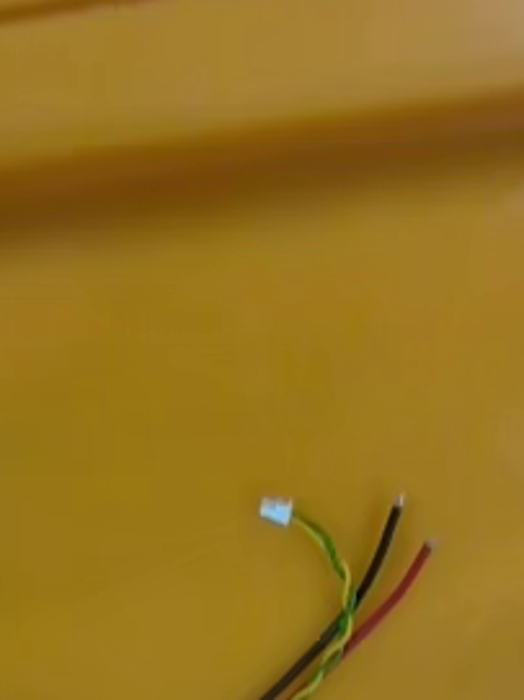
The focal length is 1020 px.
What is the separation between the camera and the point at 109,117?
118 mm

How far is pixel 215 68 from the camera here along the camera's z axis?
118mm

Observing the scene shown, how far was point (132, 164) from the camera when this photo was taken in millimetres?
182

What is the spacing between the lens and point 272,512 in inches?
7.67

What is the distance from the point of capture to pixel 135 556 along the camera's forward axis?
0.20 meters

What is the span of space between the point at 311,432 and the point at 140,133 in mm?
88

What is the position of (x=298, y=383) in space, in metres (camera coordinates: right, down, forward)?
(0.006, 0.007, 0.193)

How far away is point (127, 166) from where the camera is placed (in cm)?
18.1

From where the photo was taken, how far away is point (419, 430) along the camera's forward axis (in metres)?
0.20

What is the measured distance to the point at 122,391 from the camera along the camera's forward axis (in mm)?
190

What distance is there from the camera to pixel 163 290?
0.615 feet

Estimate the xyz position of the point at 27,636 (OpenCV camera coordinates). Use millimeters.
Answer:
(-47, 58, 197)

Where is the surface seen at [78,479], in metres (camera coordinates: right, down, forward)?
(-0.035, 0.025, 0.192)

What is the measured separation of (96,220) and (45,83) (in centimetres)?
6.8

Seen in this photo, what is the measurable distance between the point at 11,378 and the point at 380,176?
7.6 centimetres

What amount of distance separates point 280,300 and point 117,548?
2.25 inches

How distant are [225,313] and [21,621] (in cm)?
7.3
